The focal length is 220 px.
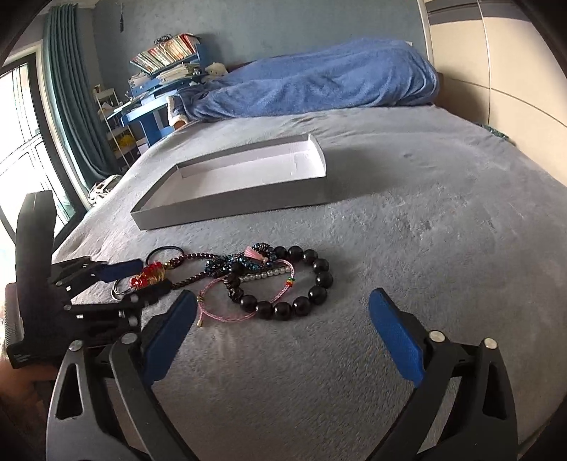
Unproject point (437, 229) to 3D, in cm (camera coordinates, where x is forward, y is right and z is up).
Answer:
(19.0, 16.7, 0.4)

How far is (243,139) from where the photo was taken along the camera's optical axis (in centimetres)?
58.7

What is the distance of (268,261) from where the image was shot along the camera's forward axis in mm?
189

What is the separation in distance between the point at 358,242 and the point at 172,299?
18.8 centimetres

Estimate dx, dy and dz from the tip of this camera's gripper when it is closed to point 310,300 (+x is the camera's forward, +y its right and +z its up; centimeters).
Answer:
(3.1, 2.1, -1.5)

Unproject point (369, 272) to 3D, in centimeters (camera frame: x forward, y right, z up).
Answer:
(17.1, 7.4, -3.3)

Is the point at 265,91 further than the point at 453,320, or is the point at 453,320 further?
the point at 265,91

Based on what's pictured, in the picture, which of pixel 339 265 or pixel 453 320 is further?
pixel 339 265

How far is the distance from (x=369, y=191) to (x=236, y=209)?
0.564 ft

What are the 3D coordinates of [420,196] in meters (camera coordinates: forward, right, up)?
(0.236, 0.179, 0.046)

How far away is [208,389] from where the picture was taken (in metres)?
0.115

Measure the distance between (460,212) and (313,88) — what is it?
2.923 feet

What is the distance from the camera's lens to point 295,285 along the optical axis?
0.586 feet

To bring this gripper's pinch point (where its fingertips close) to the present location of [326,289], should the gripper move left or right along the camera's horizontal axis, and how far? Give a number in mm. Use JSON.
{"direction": "right", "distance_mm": 35}

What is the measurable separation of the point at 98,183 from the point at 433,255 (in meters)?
2.183

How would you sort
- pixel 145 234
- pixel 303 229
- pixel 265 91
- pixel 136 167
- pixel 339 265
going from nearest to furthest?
pixel 339 265 < pixel 303 229 < pixel 145 234 < pixel 136 167 < pixel 265 91

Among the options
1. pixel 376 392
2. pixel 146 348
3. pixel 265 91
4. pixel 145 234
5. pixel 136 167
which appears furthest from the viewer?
pixel 265 91

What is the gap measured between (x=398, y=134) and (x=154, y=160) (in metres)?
0.743

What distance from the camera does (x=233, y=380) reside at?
12.0 cm

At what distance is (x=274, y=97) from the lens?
880 mm

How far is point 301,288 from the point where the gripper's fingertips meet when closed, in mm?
49

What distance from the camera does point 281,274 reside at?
19.1 cm

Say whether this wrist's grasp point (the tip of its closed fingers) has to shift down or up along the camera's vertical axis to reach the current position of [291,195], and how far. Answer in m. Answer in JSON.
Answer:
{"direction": "up", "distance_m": 0.080}

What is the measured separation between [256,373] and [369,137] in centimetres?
49.8

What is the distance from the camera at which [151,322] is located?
0.248 ft

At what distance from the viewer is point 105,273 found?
0.545 feet

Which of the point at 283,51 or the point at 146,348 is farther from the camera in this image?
the point at 283,51
